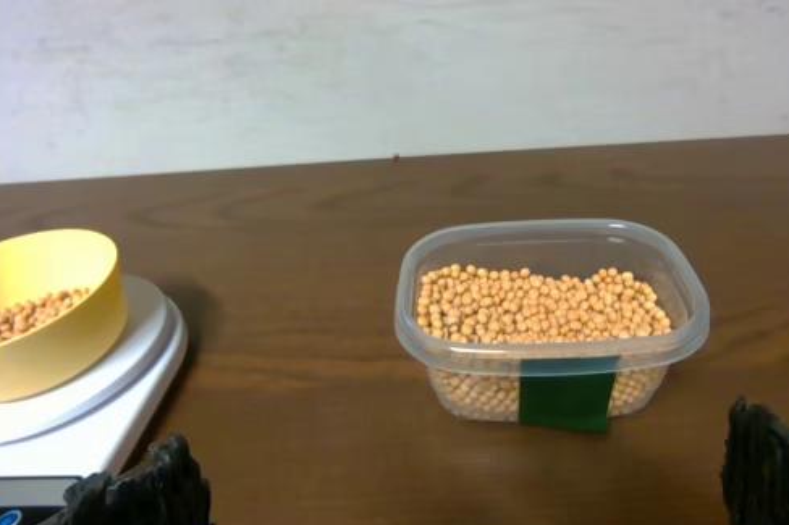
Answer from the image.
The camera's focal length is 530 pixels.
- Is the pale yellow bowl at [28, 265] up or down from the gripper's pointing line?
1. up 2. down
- 2
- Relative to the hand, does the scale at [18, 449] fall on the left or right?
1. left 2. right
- 1
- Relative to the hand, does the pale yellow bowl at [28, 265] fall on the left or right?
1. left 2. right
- 1
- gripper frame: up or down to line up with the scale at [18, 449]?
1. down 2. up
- 1
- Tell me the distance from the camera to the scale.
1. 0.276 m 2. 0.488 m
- 1
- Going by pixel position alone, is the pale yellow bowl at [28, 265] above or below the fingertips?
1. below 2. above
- 2
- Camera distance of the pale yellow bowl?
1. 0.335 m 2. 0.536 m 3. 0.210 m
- 1
